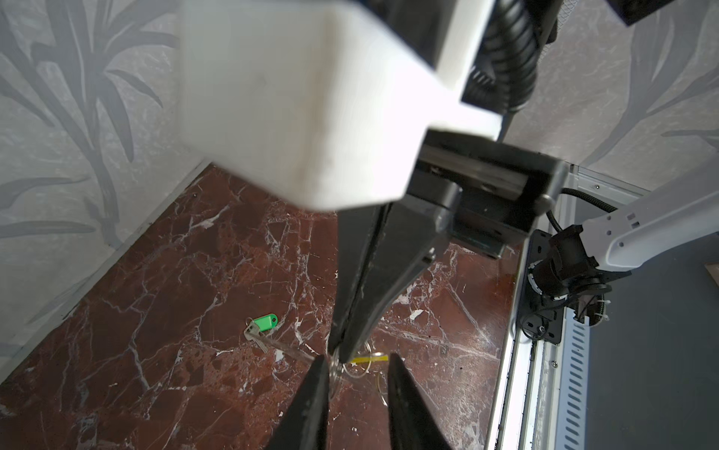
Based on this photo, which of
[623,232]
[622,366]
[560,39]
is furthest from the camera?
[560,39]

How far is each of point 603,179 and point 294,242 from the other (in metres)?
0.728

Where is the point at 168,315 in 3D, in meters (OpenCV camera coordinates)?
(-0.337, 0.152, 0.447)

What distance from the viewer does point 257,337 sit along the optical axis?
43.1 cm

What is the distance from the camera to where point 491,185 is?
0.299 ft

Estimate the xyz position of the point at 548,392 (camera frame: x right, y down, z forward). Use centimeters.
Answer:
(30.3, 25.1, 40.2)

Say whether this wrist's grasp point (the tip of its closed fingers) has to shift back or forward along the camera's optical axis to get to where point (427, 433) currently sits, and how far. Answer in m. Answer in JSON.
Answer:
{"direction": "back", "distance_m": 0.034}

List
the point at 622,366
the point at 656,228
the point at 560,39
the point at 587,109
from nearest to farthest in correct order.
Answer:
the point at 656,228 < the point at 622,366 < the point at 560,39 < the point at 587,109

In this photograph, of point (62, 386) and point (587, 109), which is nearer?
point (62, 386)

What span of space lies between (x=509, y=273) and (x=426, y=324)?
19.3 centimetres

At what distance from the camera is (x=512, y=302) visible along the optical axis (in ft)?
1.528

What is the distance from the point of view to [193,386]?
39.9cm

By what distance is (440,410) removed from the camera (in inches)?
15.35

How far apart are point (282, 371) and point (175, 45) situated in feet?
1.965

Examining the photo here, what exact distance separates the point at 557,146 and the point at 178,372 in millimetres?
883

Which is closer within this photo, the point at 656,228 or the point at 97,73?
the point at 656,228

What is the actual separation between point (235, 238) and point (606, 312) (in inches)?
28.21

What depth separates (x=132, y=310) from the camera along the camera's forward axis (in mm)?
449

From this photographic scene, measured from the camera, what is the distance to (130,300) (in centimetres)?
45.7

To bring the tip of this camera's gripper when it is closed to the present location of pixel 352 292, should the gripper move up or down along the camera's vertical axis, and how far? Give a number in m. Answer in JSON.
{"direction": "up", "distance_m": 0.023}

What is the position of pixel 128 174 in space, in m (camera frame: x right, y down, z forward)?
(-0.450, -0.090, 0.493)

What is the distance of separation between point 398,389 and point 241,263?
0.482 m

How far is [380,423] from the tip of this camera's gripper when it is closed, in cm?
37.0

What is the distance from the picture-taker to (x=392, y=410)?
0.079 m

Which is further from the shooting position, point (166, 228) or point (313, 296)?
point (166, 228)

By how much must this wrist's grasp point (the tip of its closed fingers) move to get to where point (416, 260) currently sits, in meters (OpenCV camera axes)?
(0.023, -0.038, 0.002)

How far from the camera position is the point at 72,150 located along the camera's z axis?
0.408 metres
